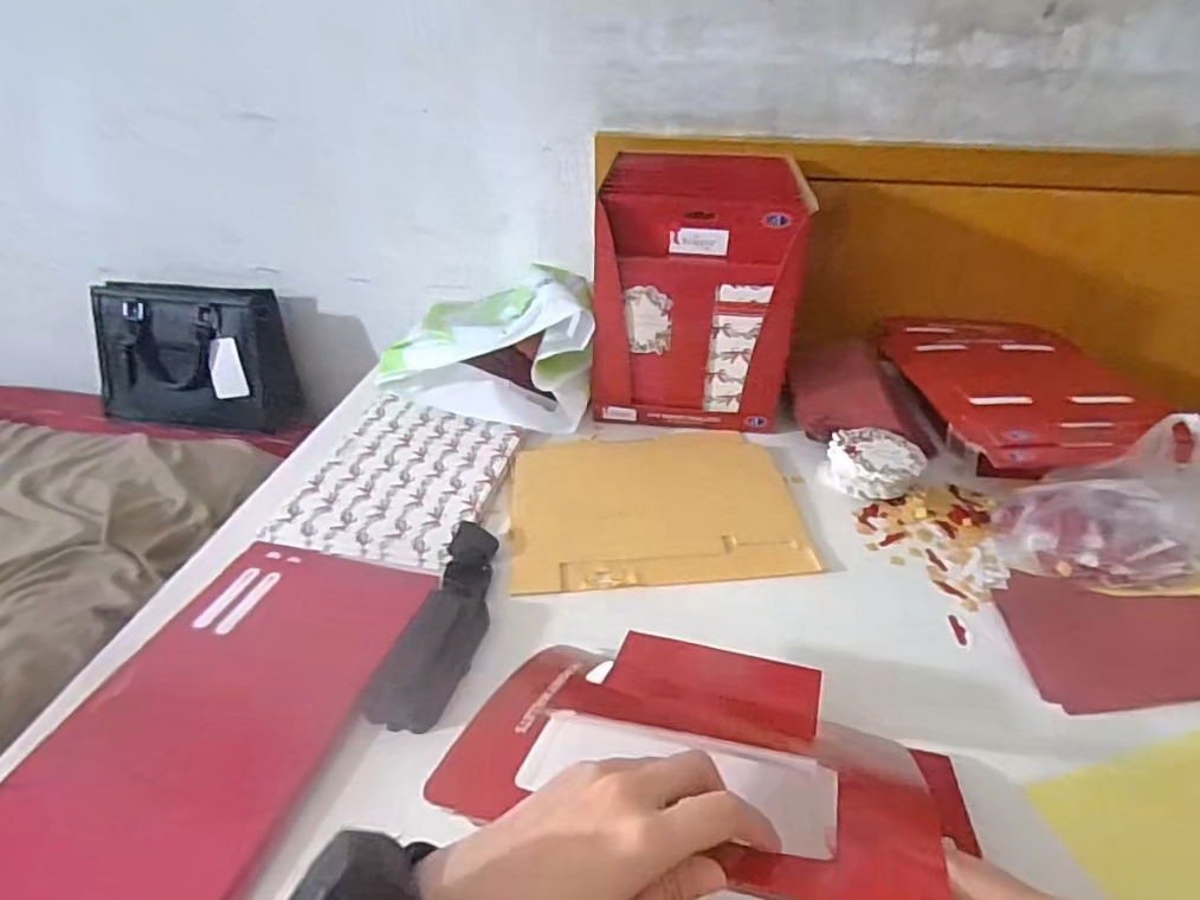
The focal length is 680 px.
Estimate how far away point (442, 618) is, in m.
0.504
